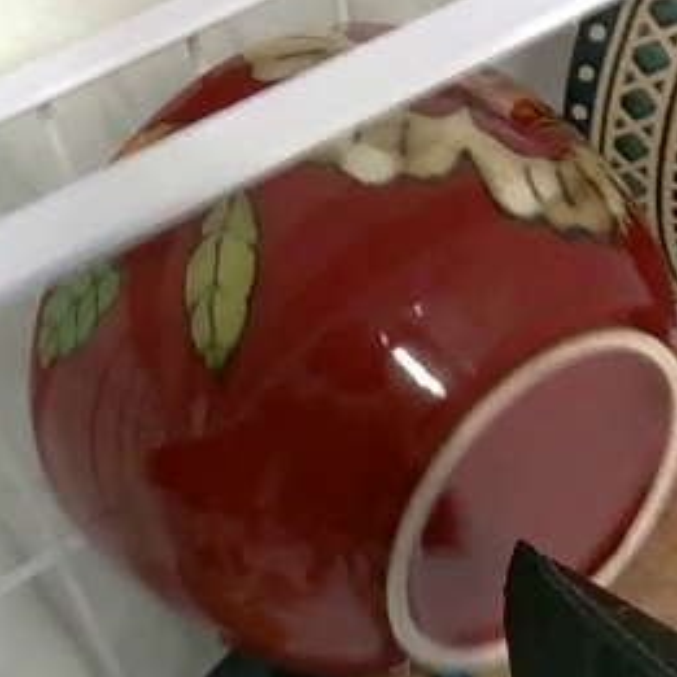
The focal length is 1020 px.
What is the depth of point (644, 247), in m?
0.150
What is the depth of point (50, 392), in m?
0.162
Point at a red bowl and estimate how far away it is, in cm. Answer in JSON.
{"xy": [392, 367], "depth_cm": 13.1}
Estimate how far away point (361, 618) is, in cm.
14.7
